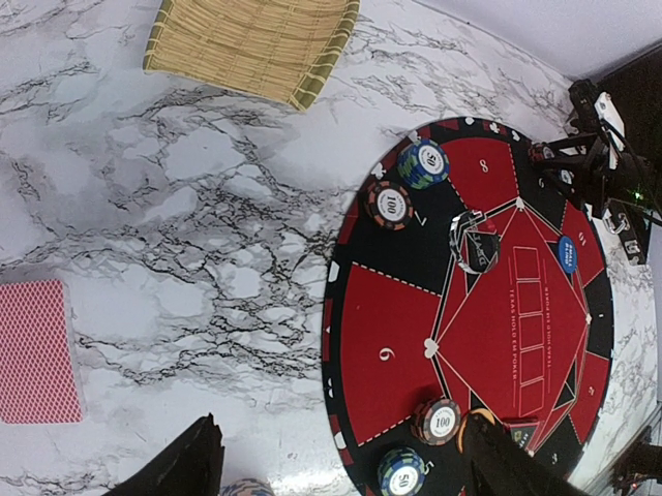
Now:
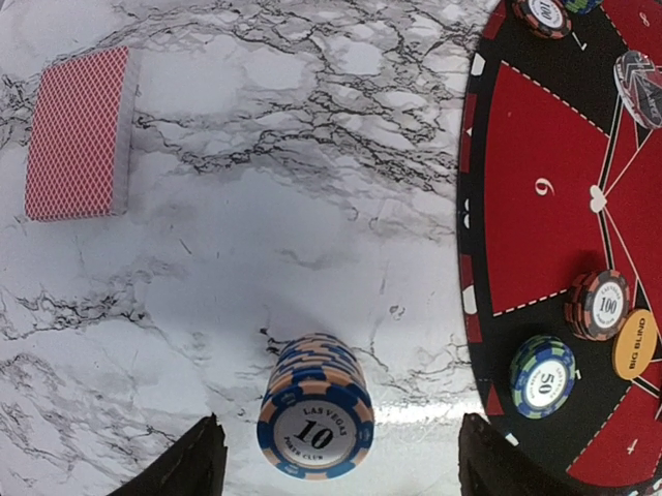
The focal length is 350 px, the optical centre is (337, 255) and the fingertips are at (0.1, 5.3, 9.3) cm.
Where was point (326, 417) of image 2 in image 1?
out of view
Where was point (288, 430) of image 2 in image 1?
out of view
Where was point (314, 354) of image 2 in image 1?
out of view
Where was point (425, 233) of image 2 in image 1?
[303, 405]
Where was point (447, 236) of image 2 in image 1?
[318, 404]
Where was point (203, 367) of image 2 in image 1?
out of view
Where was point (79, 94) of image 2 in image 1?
[27, 320]
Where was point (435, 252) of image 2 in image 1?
[312, 416]
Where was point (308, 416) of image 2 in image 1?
out of view
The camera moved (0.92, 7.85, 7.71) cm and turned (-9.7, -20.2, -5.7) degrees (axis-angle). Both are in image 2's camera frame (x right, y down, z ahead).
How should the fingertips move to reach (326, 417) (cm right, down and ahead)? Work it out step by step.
In image 1: out of view, so can't triangulate
Estimated depth: about 10.7 cm
Right of the camera: about -0.4 cm
Down from the camera: about 5.4 cm
From the fingertips = (right, down, depth) - fingertips = (-0.4, 5.4, 10.7) - (0.1, 5.3, 9.3) = (-0.5, 0.1, 1.4) cm
Would the fingertips close on that exact spot? maybe
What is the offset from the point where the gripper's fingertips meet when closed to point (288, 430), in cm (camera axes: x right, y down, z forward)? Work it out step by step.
In image 1: out of view, so can't triangulate
Estimated depth: about 10.6 cm
Right of the camera: about -1.7 cm
Down from the camera: about 5.8 cm
From the fingertips = (right, down, depth) - fingertips = (-1.7, 5.8, 10.6) - (0.1, 5.3, 9.3) = (-1.8, 0.5, 1.3) cm
Would the fingertips close on that exact spot? maybe
